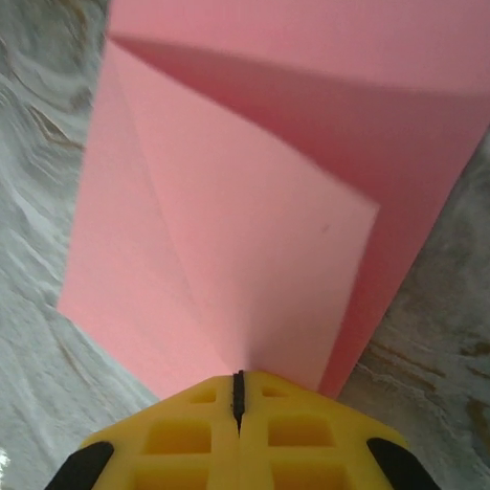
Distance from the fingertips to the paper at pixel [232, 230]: 0.038 m.
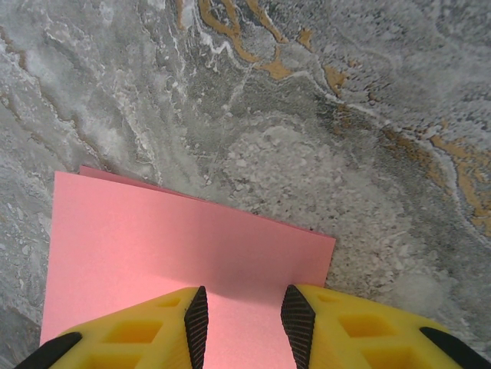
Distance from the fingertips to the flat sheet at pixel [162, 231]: 0.037 m.
